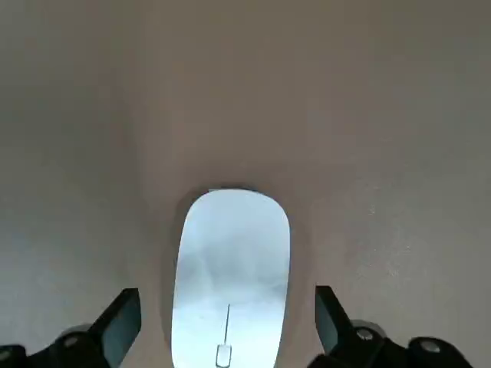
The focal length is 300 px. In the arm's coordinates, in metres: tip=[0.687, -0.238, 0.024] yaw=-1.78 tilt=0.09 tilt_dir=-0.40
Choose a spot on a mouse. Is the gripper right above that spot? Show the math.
Mouse: at (229, 277)
Where the gripper would land: (230, 289)
Error right in the picture ≈ 0.000 m
Error up in the picture ≈ 0.007 m
Picture right, in the arm's axes = (cos(yaw), sin(yaw)) = (cos(-1.78), sin(-1.78)) = (-0.208, -0.978)
Picture up, in the arm's axes = (-sin(yaw), cos(yaw)) = (0.978, -0.208)
Move = error right × picture right + error up × picture up = 0.000 × (-0.208, -0.978) + 0.007 × (0.978, -0.208) = (0.007, -0.001) m
Target = tip + move = (0.687, -0.238) + (0.007, -0.001) = (0.694, -0.239) m
Length of the move = √(0.007² + (-0.001)²) = 0.007 m
Lined up (within 0.02 m)? 0.007 < 0.02, so yes
